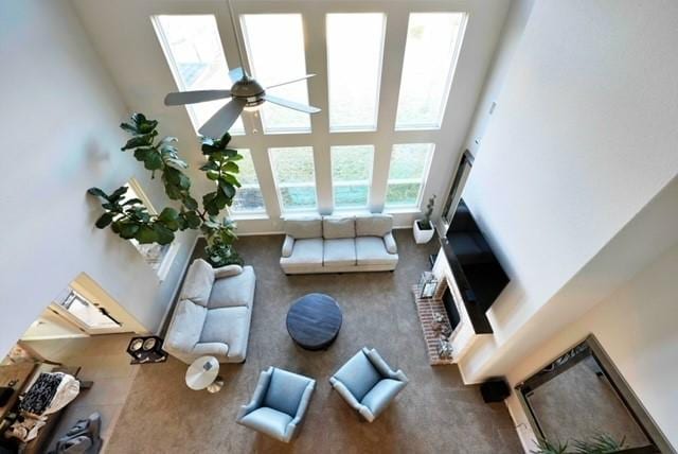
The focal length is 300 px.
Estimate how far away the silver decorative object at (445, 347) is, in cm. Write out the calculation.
Edge pixels: (445, 338), (445, 359)
Physical size ≈ 32.1 cm
Size in the image = 359 - 338 = 21 px
Distance = focal length × physical size / size in the image = 300 × 32.1 / 21 = 458.6 cm
